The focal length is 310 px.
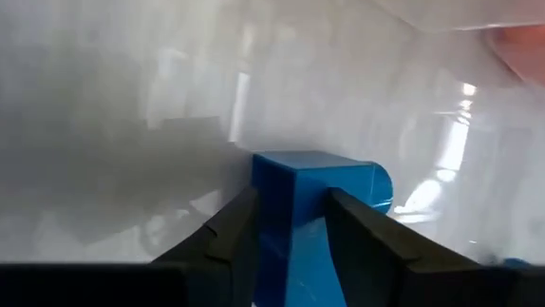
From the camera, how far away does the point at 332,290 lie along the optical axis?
0.368ft

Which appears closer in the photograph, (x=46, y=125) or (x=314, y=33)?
(x=46, y=125)

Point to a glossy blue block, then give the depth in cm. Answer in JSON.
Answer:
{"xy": [311, 205], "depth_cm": 10.1}

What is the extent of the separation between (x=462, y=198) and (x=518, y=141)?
0.082 metres

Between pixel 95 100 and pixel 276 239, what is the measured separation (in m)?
0.074

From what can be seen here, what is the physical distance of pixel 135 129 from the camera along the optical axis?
0.339 ft

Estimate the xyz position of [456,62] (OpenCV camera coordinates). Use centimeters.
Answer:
(11.3, -5.6, 19.1)

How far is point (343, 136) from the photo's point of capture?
15.3 cm

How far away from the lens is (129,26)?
0.319 ft

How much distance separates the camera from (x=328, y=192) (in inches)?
4.06

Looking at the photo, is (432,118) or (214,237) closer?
(214,237)

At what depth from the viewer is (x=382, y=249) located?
6.6cm

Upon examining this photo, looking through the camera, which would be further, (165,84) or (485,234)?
(485,234)

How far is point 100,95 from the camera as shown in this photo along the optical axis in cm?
9.6

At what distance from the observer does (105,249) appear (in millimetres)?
105

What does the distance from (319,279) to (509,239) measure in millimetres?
261

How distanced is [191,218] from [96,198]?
1.36 inches

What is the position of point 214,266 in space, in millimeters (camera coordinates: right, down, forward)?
(-11, 21, 56)
